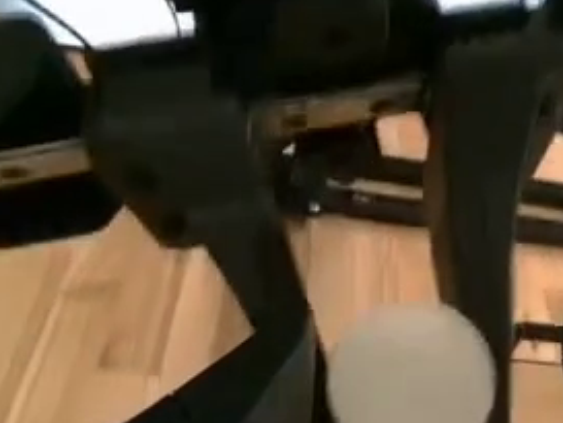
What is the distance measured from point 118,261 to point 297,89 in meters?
0.435

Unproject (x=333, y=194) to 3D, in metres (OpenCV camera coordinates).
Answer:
(0.049, -0.015, 0.611)

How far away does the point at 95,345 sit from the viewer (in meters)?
0.501

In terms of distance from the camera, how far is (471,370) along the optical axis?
3.92 inches

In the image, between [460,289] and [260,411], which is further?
[460,289]

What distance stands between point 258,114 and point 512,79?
51mm

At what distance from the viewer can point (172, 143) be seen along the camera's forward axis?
13.1 centimetres

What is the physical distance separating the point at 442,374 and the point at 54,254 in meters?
0.496

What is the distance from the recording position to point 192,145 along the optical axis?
13.1cm

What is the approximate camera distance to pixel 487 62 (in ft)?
0.426

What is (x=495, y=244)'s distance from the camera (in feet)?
0.437

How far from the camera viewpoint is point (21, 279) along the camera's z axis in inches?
21.03

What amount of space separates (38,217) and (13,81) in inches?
1.72

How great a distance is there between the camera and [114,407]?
47.0cm

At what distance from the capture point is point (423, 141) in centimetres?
68.3

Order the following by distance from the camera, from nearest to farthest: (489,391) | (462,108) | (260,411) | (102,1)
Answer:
(260,411), (489,391), (462,108), (102,1)

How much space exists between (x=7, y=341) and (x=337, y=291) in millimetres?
243

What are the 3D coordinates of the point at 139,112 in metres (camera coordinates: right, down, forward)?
(-0.026, -0.019, 0.131)

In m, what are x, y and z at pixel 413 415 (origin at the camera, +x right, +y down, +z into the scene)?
(0.020, 0.031, 0.098)

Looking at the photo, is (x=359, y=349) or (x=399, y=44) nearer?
(x=359, y=349)

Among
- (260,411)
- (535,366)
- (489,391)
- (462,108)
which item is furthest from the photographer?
(535,366)

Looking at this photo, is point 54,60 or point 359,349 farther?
point 54,60

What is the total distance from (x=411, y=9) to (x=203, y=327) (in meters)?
0.411
